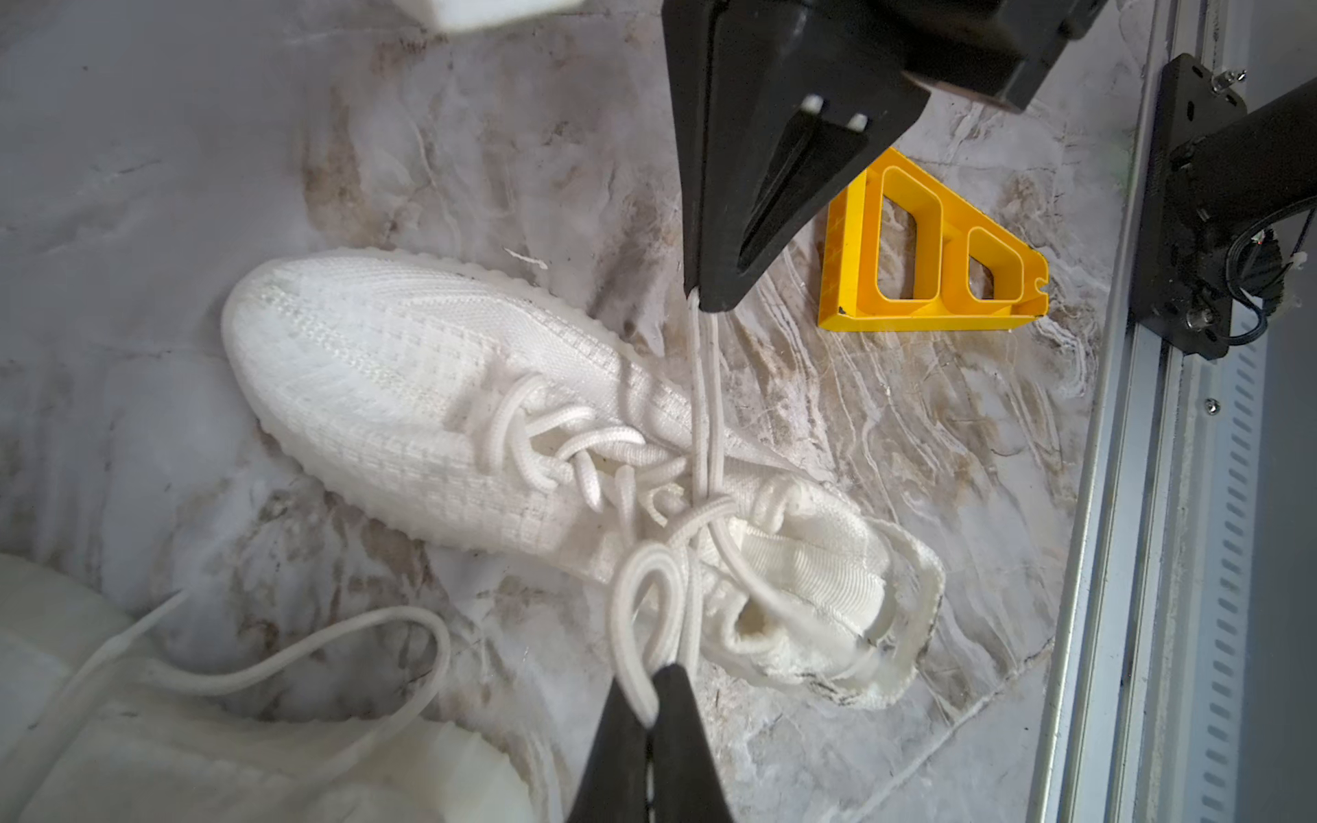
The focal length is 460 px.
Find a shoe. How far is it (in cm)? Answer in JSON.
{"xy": [482, 418], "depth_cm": 14.0}
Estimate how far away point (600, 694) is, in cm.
17.4
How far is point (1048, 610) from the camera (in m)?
0.24
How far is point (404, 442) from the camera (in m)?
0.13
